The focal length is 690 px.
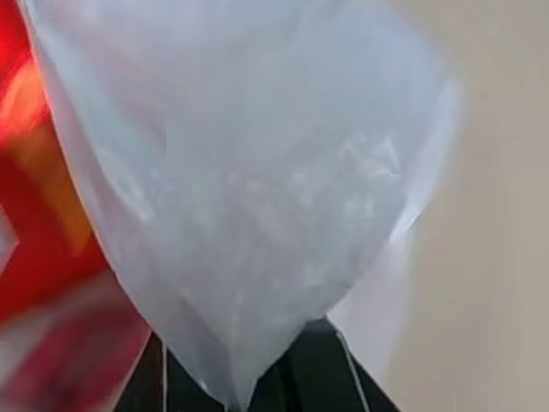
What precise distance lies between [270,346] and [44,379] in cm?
10.8

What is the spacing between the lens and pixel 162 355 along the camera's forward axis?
0.225ft

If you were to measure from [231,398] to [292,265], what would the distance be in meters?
0.016

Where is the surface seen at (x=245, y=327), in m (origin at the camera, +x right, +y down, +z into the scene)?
(-0.003, 0.013, 0.071)

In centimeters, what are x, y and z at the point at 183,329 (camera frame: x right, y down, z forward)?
(-1.0, 1.3, 7.1)

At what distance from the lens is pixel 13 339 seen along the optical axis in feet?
0.561

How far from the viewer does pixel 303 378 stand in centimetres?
6.8

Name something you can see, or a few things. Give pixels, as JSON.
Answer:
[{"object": "bag", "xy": [235, 188]}]

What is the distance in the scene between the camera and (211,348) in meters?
0.070

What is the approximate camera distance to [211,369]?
0.068 m

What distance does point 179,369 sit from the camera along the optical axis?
0.067 meters

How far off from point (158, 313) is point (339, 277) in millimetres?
20

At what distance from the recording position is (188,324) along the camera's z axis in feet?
0.233

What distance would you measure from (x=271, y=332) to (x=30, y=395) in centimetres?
10.8

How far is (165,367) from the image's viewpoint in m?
0.067
